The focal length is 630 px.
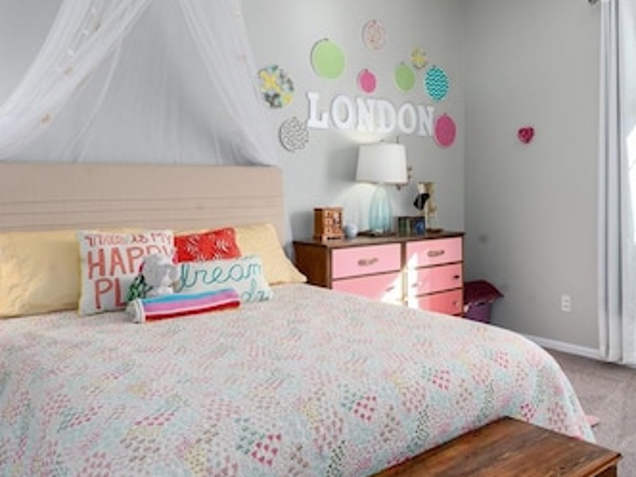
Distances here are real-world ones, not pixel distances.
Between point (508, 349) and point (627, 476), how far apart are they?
97 centimetres

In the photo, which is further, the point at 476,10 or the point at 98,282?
the point at 476,10

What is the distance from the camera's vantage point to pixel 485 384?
2.01 metres

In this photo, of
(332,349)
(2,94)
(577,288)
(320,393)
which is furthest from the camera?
(577,288)

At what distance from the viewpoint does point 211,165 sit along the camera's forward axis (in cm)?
378

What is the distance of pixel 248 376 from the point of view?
186 centimetres

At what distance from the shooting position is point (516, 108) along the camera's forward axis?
4668mm

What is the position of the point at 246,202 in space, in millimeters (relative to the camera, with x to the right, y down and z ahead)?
(-405, -224, 3859)

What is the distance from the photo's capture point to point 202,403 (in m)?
1.68

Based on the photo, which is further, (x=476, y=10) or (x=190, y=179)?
(x=476, y=10)

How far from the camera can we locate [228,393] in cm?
174

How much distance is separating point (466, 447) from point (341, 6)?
3.37 meters

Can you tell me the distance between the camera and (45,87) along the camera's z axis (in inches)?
122

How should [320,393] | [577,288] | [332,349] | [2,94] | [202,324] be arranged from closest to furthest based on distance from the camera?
1. [320,393]
2. [332,349]
3. [202,324]
4. [2,94]
5. [577,288]

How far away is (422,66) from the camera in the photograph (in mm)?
4807

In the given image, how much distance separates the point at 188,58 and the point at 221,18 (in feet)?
1.05

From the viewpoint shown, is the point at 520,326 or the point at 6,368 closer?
the point at 6,368

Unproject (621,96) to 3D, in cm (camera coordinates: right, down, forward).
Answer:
(198, -92, 379)

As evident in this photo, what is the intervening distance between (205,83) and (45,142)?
86 cm

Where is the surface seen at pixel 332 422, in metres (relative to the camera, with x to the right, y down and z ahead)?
(0.05, 0.47, 1.68)

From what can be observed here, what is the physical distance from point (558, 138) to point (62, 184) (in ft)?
10.5

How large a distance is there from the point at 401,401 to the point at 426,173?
3323 mm

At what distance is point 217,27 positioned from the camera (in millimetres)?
3388
